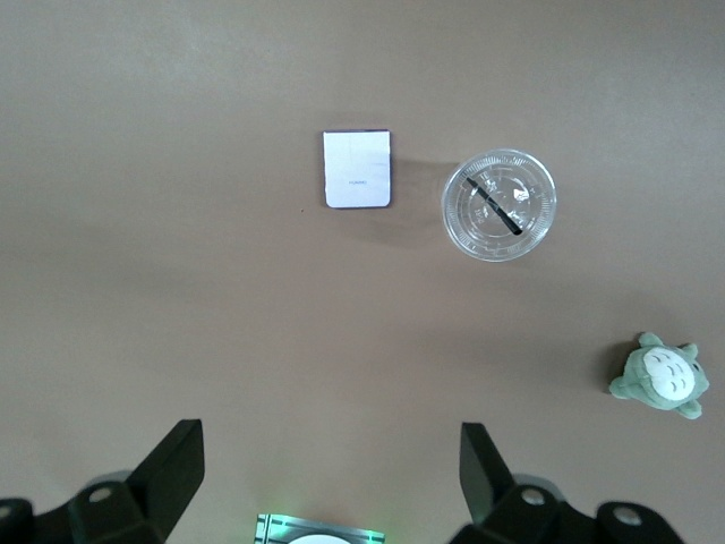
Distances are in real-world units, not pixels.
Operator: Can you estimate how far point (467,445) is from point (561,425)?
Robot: approximately 54.7 cm
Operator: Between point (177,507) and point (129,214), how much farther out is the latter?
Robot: approximately 40.4 cm
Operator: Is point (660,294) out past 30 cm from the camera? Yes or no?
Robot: yes
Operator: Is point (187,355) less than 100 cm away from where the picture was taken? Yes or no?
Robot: yes
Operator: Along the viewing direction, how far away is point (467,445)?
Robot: approximately 13.7 cm
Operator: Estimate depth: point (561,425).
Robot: approximately 60.3 cm
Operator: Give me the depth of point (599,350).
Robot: approximately 56.9 cm
